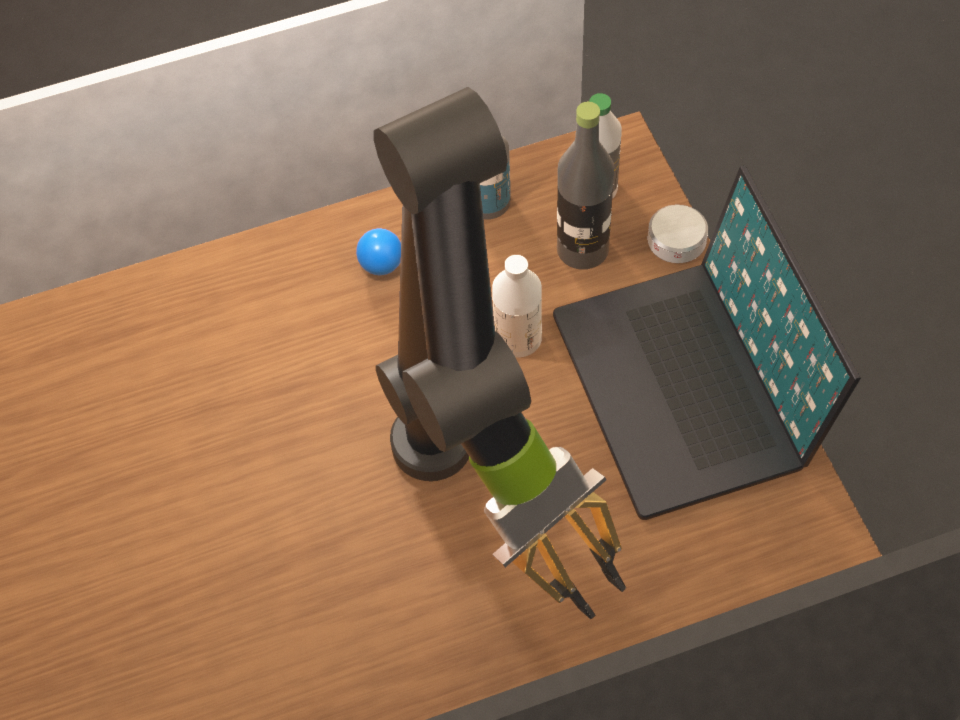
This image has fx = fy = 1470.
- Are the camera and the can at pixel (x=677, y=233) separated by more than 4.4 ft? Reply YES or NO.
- YES
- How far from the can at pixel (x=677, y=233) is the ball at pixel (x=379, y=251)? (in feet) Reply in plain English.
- It's about 1.4 ft.
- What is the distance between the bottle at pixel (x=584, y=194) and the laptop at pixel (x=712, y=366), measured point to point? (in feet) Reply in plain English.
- I get 1.0 ft.
